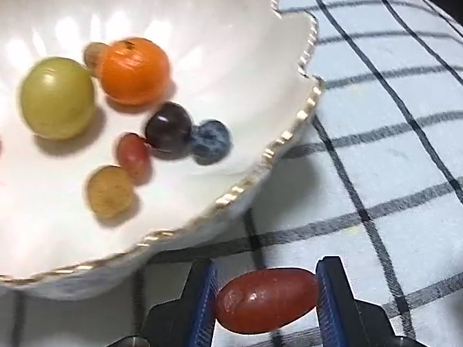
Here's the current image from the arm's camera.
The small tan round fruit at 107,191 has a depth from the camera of 18.5 cm.
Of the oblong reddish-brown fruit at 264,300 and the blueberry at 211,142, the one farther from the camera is the blueberry.
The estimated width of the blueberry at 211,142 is 2.2 cm.
